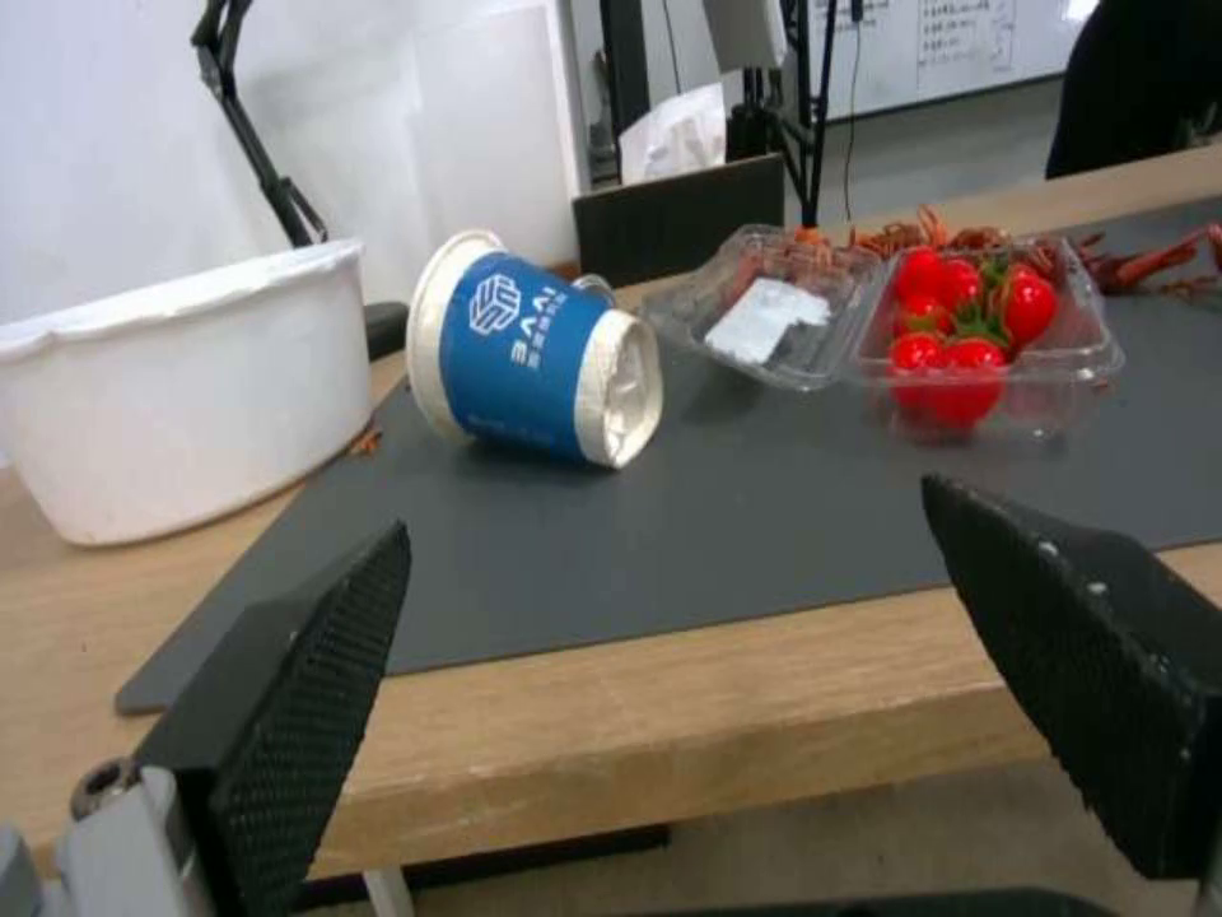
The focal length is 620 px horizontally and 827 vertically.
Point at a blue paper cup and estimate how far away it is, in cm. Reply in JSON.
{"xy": [530, 353], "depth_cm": 29.3}
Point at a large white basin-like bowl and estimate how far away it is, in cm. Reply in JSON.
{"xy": [178, 383], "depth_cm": 31.2}
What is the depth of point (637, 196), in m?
0.654
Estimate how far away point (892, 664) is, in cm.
17.3
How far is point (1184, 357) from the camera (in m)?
0.288
